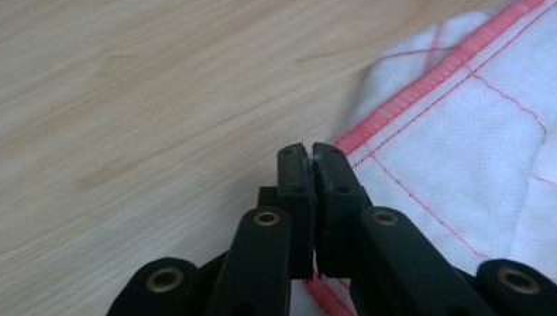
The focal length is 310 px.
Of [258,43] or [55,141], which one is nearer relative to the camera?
[55,141]

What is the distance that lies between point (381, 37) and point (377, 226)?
0.13m

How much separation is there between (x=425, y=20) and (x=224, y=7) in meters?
0.12

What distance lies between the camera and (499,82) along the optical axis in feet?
0.46

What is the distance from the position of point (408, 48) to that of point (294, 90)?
2.61 inches

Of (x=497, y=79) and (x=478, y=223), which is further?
(x=497, y=79)

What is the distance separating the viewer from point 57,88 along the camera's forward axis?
0.15 meters

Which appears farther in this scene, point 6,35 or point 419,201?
point 6,35

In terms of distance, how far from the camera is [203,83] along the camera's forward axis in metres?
0.15

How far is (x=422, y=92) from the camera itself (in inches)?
5.39

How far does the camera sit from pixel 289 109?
145 mm

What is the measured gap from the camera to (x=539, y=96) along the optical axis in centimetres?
13.4

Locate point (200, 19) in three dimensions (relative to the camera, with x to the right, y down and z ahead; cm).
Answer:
(-4.4, -8.0, 17.4)

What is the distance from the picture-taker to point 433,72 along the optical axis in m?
0.14

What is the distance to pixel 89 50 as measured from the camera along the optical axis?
0.16 m

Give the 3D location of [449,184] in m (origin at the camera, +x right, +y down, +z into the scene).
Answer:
(0.061, 0.009, 0.109)

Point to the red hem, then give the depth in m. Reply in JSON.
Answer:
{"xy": [433, 82], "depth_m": 0.140}

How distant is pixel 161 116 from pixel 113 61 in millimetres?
48
